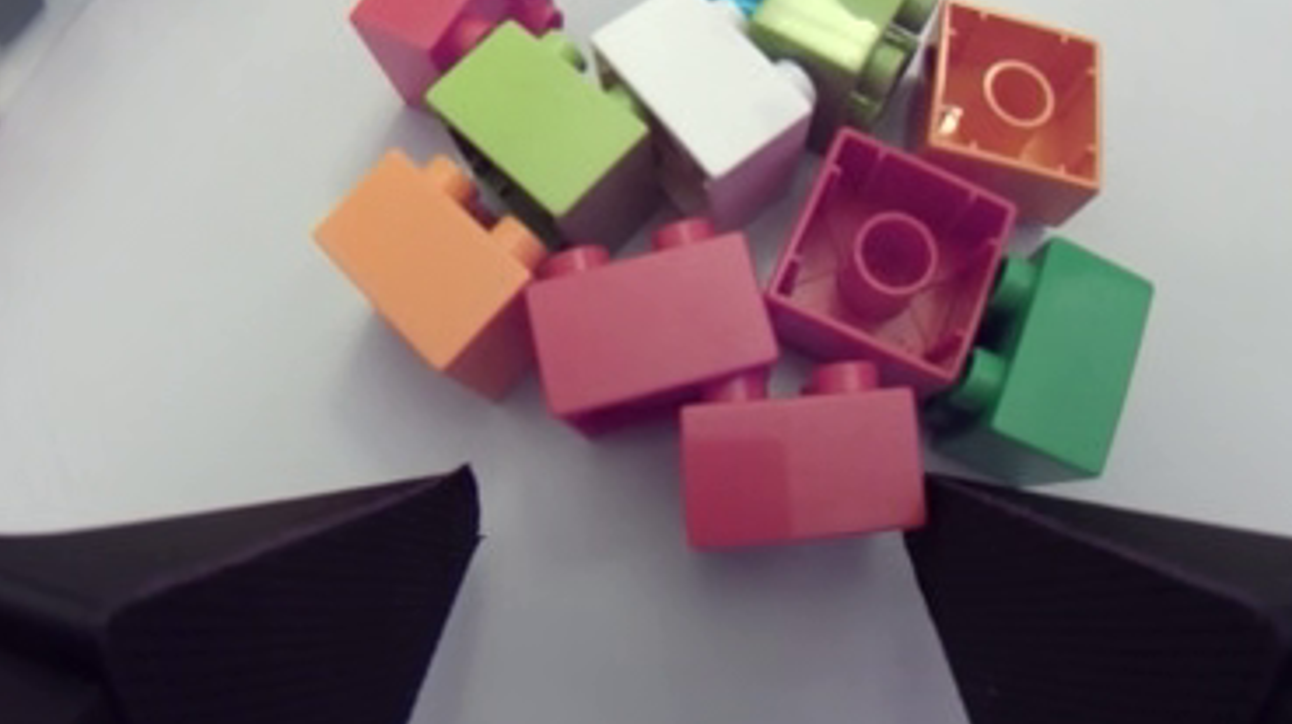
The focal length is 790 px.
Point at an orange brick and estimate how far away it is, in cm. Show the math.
Pixel: (435, 267)
Endpoints: (396, 328), (490, 224)
Size in pixels = √((490 − 396)² + (328 − 224)²) = 140 px
Actual size ≈ 2.0 cm
Distance = focal length × actual size ÷ size in pixels = 790 × 2.0 ÷ 140 = 11.3 cm
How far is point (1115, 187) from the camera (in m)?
0.14
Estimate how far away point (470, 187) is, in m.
0.12
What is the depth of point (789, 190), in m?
0.14
